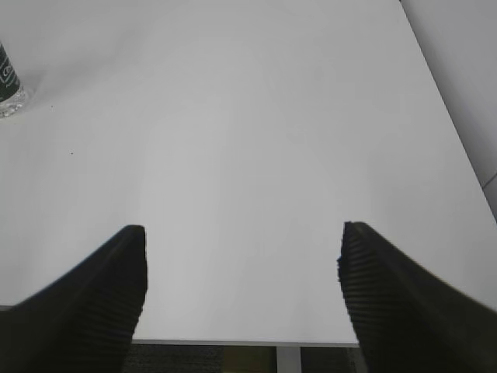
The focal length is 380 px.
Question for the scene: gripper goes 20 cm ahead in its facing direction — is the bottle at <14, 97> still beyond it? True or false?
True

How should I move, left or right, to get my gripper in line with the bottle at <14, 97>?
Left

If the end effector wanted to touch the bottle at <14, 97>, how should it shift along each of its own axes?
Left: 25.9 cm; down: 3.1 cm; forward: 34.3 cm

